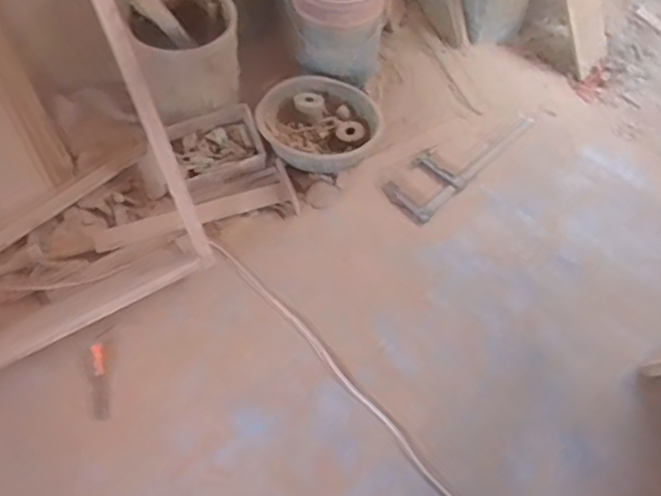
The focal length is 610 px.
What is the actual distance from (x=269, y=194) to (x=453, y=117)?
2.006 ft

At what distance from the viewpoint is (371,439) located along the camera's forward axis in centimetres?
141.2

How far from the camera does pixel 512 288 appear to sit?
64.05 inches

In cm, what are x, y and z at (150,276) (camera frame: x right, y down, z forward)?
(-49.0, 7.6, 166.0)

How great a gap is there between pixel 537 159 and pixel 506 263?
37.0 cm

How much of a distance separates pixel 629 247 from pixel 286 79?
107.8 cm

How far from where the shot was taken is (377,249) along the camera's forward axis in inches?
66.64

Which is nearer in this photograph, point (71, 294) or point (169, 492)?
point (169, 492)

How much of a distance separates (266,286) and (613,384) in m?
0.89

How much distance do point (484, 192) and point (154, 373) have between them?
1037 millimetres

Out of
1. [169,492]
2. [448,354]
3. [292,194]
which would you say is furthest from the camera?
[292,194]

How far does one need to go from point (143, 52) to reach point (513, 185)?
1104 millimetres

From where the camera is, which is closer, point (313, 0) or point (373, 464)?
point (373, 464)

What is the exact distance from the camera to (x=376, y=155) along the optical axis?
1825 mm

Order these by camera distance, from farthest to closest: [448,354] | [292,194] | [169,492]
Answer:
[292,194]
[448,354]
[169,492]

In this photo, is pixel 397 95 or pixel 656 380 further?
pixel 397 95

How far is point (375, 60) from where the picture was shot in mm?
1924

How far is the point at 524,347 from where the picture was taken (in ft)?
5.03

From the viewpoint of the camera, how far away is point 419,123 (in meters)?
1.85

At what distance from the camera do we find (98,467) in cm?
132.6

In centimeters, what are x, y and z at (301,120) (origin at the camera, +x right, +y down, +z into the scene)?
(-8.6, -38.2, 182.2)

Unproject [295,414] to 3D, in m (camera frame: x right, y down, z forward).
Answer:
(-0.084, 0.396, 1.451)

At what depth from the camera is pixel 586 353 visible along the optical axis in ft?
4.94
